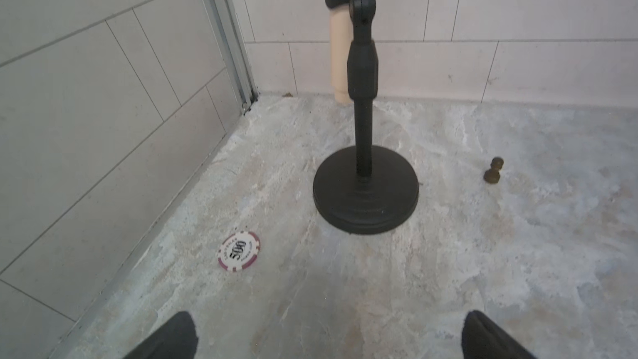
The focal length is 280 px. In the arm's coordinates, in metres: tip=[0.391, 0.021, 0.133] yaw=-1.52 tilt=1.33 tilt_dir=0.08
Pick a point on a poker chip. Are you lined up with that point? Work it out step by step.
Poker chip: pixel (238, 250)
Spot straight below the gripper: below the image
Gap right in the image ≈ -0.100 m
Gap up in the image ≈ 0.111 m
Image right, in the arm's axes = (cos(yaw), sin(yaw)) = (cos(-1.52), sin(-1.52)) = (0.051, -0.999)
Image up, in the arm's axes = (-sin(yaw), cos(yaw)) = (0.999, 0.051)
Move = gap right * image right + gap up * image up = -0.100 * (0.051, -0.999) + 0.111 * (0.999, 0.051) = (0.106, 0.106) m
New position = tip + move = (0.391, 0.021) + (0.106, 0.106) = (0.497, 0.127) m
Length of the move = sqrt(0.106^2 + 0.106^2) = 0.150 m
Lined up (within 0.02 m)? 0.150 >= 0.02, so no
